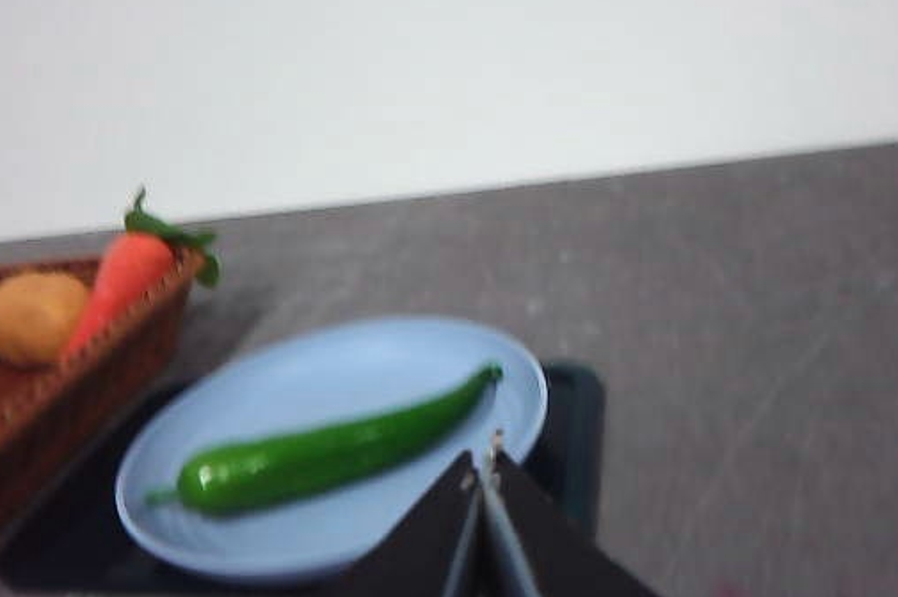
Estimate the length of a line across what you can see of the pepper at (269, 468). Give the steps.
Real span: about 15.5 cm
Edge pixels: (153, 504), (473, 406)
Span in pixels = sqrt((473 - 153)^2 + (504 - 406)^2) = 335 px
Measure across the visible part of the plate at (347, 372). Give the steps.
Real span: about 20.0 cm
Edge pixels: (146, 549), (506, 334)
Span in pixels = sqrt((506 - 146)^2 + (549 - 334)^2) = 419 px
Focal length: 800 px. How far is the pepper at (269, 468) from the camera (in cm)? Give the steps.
Depth = focal length * real span / span in pixels = 800 * 15.5 / 335 = 37.0 cm
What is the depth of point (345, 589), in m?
0.087
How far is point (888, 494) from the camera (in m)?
0.317
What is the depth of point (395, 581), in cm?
8.8
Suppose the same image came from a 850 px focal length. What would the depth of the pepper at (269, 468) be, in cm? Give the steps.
Depth = focal length * real span / span in pixels = 850 * 15.5 / 335 = 39.3 cm
